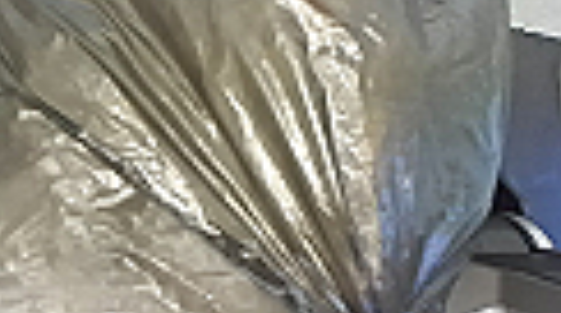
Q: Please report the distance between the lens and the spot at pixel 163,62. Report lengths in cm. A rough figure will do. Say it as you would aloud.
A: fourteen centimetres
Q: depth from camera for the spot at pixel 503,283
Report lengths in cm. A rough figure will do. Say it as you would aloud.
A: twenty-five centimetres
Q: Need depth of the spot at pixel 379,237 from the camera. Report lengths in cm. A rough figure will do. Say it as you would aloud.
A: thirteen centimetres
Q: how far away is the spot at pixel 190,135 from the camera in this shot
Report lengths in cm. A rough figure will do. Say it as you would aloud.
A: thirteen centimetres
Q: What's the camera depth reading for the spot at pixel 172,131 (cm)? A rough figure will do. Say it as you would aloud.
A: thirteen centimetres
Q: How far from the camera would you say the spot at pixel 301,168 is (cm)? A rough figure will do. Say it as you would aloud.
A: thirteen centimetres
